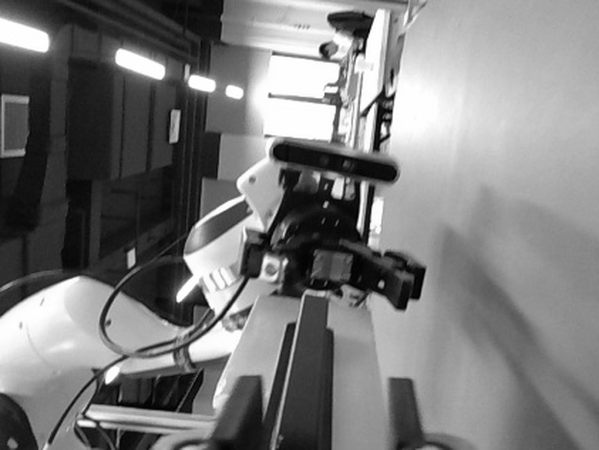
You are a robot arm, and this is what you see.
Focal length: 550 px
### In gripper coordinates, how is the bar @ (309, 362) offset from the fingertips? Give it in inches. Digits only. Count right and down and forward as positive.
[-0.2, -0.7, -0.3]

